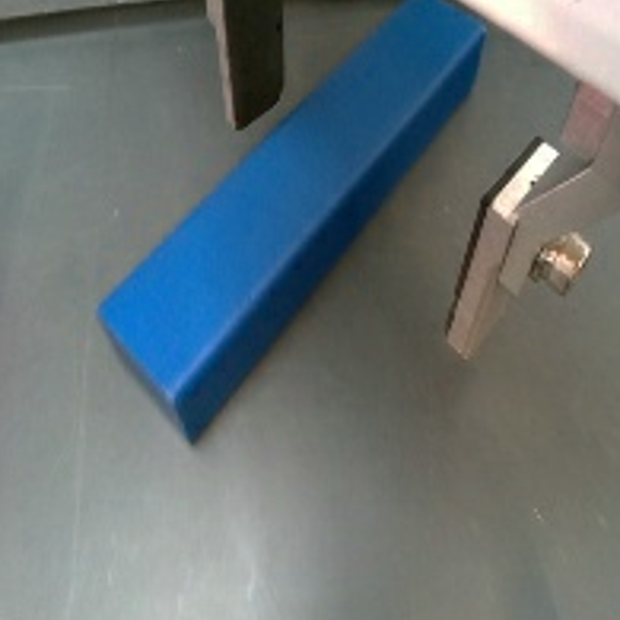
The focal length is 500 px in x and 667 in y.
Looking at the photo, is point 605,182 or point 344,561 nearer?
point 605,182

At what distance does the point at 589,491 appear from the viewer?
0.127 meters

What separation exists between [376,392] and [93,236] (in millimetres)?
102

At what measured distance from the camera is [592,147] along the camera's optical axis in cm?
9.4

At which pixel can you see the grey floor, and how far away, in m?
(399, 561), 0.121 m

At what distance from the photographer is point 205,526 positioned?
0.411 ft

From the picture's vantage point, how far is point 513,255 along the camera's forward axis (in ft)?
0.358

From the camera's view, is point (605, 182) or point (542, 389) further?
point (542, 389)

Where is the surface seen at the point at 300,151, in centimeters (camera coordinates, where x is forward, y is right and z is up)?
(15.3, -0.3, 3.7)

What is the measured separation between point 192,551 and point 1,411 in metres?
0.065

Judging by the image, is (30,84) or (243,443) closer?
(243,443)

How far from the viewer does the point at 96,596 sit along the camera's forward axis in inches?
4.68

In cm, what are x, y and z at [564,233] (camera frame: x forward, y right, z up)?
(10.3, 5.3, 1.2)

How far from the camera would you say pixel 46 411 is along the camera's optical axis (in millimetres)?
140

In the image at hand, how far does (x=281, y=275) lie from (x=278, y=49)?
0.213 feet

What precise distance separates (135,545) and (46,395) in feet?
0.146

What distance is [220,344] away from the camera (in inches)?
4.93

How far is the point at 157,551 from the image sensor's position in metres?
0.123
